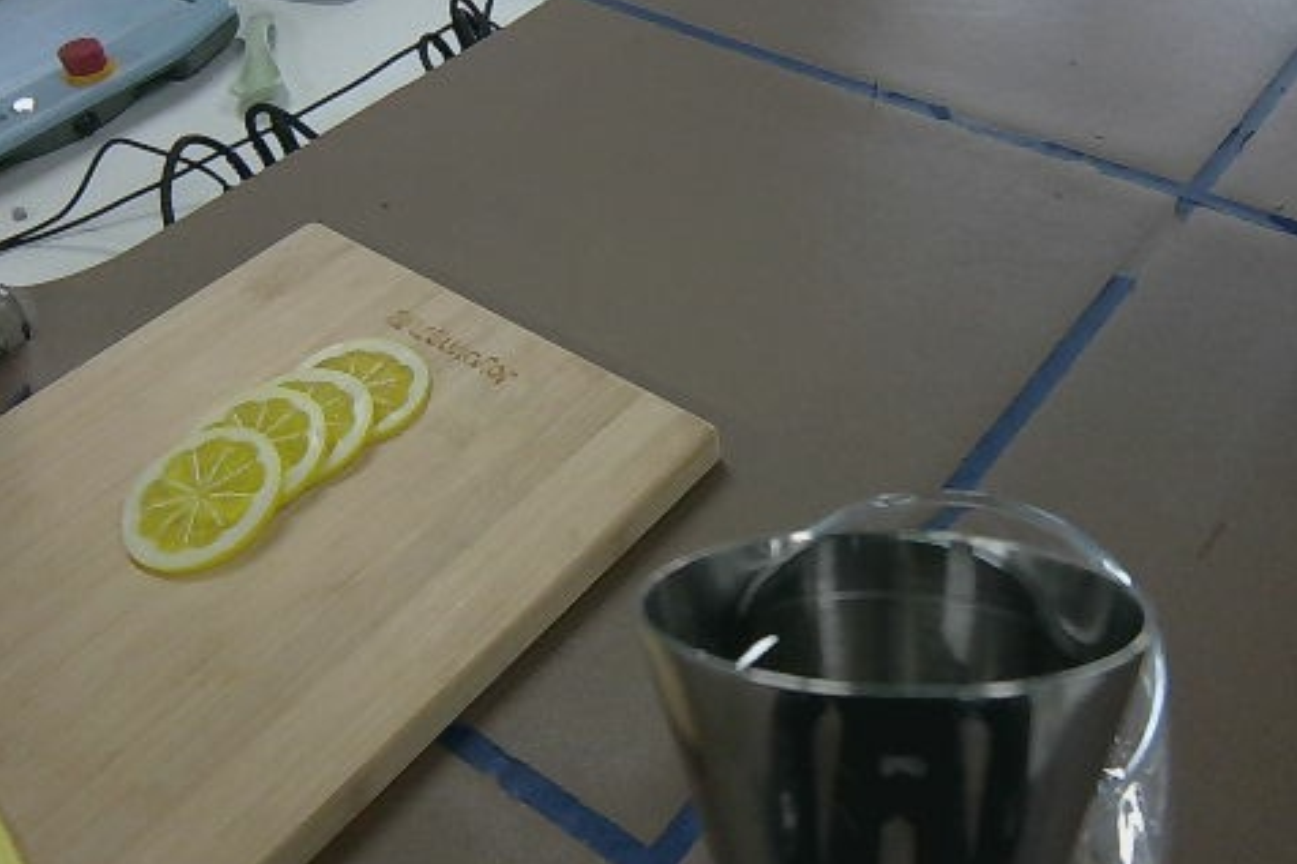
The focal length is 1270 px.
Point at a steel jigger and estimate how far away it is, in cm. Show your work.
Position in the image: (886, 778)
Endpoints: (688, 774), (1102, 774)
Apparent size = 1102 − 688 = 414 px
Physical size ≈ 6.6 cm
Depth = focal length × physical size / apparent size = 1270 × 6.6 / 414 = 20.2 cm
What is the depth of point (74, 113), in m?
0.839
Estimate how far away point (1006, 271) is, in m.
0.557
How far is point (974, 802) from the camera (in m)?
0.189
